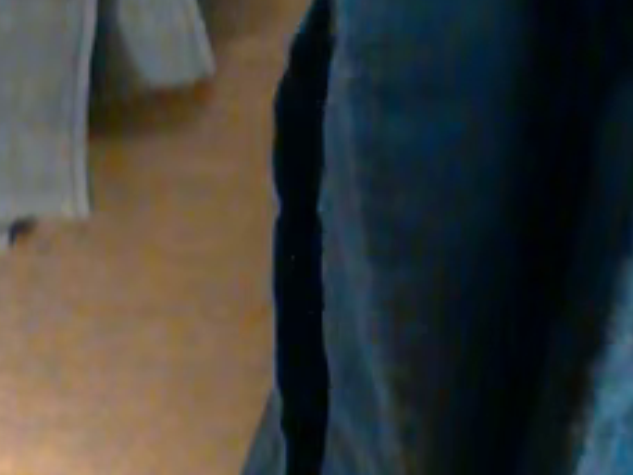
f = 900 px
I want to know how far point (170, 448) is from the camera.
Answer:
Approximately 325 mm
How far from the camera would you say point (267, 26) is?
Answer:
Approximately 323 mm
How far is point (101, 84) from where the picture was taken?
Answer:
Approximately 292 mm
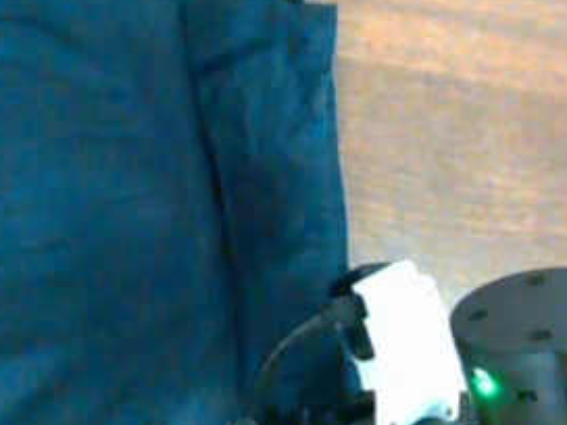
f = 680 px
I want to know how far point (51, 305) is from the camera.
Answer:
Approximately 339 mm
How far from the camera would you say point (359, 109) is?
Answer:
Approximately 420 mm
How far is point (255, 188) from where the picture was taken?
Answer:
Approximately 382 mm
